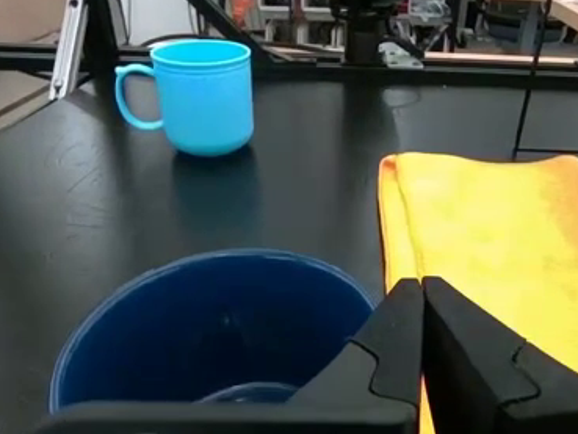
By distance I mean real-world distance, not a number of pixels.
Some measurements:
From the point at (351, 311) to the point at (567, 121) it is 486 mm.
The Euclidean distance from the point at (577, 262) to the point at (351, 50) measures 484 mm.
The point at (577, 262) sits 323 mm from the camera.
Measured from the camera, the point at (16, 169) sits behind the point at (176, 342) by 268 mm.
